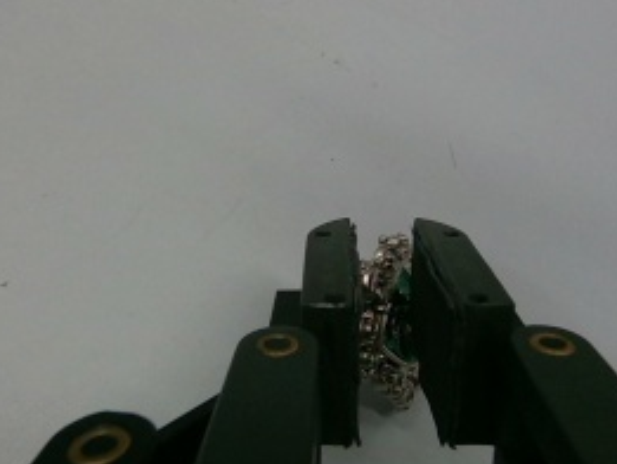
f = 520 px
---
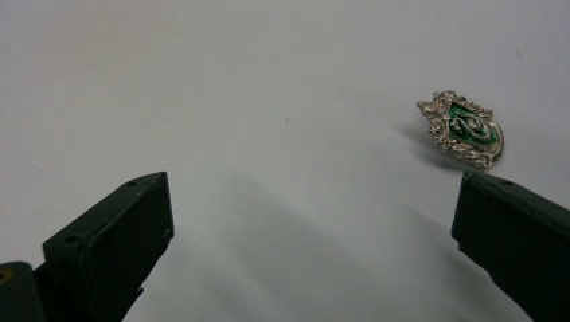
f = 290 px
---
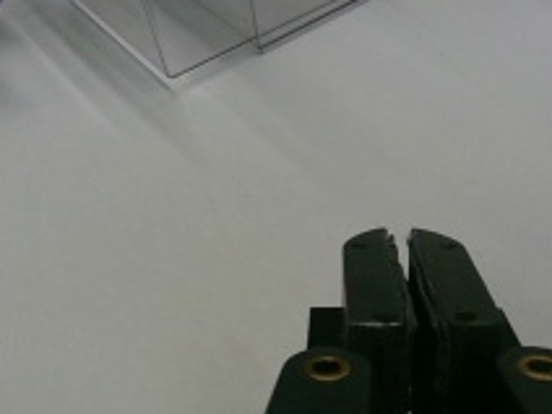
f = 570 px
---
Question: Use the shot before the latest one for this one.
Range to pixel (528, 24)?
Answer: ~16.4 cm

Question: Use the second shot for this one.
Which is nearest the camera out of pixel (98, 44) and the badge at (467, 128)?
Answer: the badge at (467, 128)

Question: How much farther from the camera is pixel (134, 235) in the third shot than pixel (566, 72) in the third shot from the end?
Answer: 7.9 cm

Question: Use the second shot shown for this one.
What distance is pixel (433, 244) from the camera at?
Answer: ~10.9 cm

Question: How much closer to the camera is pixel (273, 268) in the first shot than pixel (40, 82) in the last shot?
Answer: 21.9 cm

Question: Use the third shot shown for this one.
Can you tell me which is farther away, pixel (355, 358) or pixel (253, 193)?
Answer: pixel (253, 193)

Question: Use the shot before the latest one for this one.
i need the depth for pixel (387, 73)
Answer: ~15.9 cm

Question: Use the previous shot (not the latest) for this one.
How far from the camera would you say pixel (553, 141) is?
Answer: ~12.4 cm

